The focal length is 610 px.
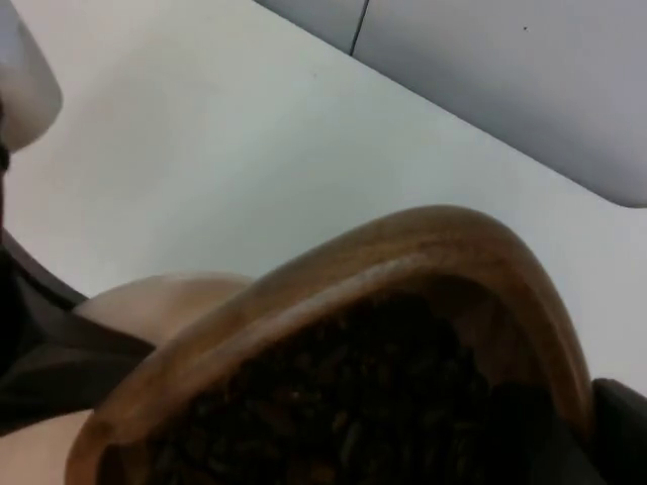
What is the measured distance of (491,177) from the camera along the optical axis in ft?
1.56

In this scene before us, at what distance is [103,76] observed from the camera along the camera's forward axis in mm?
447

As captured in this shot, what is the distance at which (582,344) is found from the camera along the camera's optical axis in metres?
0.45

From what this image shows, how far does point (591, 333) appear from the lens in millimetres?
448

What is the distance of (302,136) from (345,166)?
0.126 ft

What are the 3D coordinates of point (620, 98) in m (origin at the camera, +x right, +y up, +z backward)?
(0.211, 0.115, -0.441)

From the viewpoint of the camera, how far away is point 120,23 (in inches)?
18.16

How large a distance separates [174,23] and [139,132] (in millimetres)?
95

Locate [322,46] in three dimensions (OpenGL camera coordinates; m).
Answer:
(0.000, 0.167, -0.484)

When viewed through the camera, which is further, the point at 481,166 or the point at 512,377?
the point at 481,166

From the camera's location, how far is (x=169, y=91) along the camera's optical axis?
45.2 cm

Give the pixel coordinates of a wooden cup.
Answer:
[425,248]

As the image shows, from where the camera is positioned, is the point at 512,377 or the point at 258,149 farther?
the point at 258,149

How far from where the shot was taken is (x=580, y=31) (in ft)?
1.33

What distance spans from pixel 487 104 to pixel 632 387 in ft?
0.79

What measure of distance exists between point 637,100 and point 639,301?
0.15 meters

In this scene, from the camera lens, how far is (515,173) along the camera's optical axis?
0.48 meters
